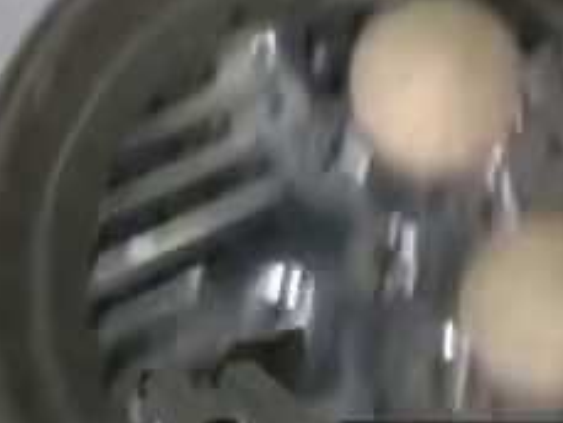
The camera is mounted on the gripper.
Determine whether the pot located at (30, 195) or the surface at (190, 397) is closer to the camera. The surface at (190, 397).
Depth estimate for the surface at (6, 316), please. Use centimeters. Roughly 29.2 centimeters.
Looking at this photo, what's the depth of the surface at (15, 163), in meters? Roughly 0.305 meters.
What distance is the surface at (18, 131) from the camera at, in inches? Roughly 11.8 inches.
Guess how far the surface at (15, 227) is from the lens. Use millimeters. Roughly 307 millimeters.
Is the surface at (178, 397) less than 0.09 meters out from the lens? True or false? False.
